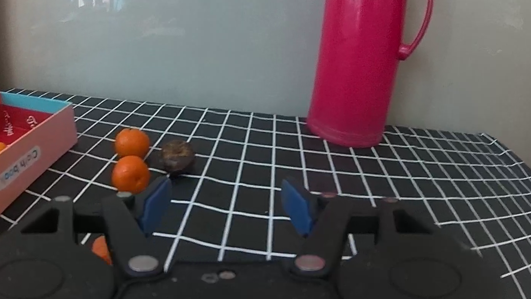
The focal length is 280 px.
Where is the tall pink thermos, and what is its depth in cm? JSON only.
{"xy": [367, 27], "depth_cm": 34.7}
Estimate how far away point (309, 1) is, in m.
0.45
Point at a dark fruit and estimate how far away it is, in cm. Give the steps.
Location: (175, 155)
Opposite edges: (163, 169), (189, 144)
Apparent span = sqrt((189 - 163)**2 + (169 - 144)**2) = 36 px
Physical span ~ 4.2 cm
Depth = focal length * physical span / apparent span = 280 * 4.2 / 36 = 32.7 cm
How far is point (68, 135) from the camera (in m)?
0.33
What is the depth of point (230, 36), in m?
0.49
